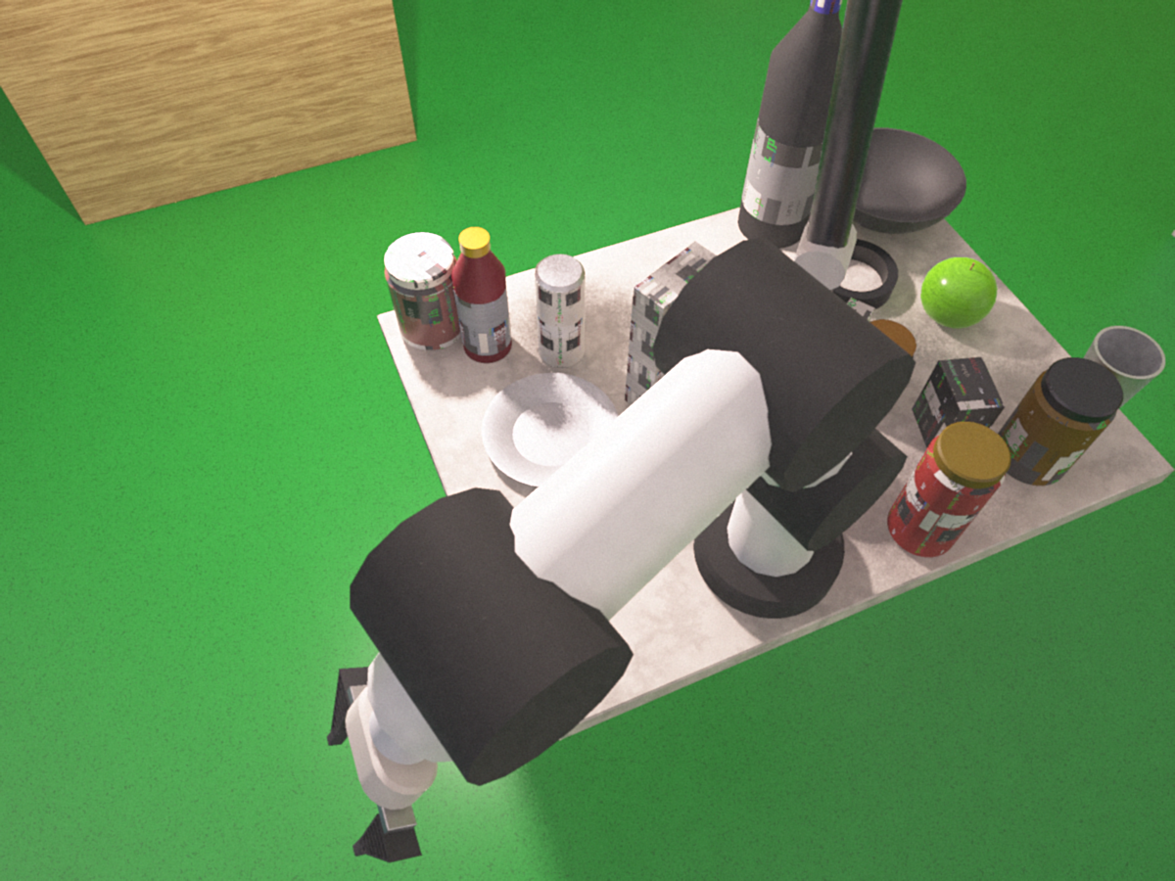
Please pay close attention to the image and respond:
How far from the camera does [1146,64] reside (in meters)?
2.634

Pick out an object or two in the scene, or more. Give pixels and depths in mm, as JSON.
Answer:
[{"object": "plate", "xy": [543, 424], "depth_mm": 969}, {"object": "box", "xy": [957, 396], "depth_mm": 891}]

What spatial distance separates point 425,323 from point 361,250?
129.4 centimetres

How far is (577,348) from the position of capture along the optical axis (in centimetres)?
99.4

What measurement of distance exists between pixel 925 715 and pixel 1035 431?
862 millimetres

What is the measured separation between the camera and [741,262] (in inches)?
21.09

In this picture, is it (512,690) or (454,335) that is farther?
(454,335)

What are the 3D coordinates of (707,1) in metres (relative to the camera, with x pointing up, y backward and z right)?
(1.375, -2.786, 0.375)

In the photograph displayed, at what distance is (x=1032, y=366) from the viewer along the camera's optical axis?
40.42 inches

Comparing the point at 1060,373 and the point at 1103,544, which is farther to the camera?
the point at 1103,544

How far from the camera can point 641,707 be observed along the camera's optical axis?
61.80 inches

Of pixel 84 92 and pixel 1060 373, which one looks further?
pixel 84 92

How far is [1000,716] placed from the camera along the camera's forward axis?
1.569m

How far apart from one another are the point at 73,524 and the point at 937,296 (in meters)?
1.627

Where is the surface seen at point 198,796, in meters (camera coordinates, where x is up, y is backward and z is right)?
(-0.592, -1.479, -0.647)

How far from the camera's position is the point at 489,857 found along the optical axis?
4.702 ft

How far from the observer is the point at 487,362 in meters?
1.018

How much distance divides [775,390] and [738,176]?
1.971 metres
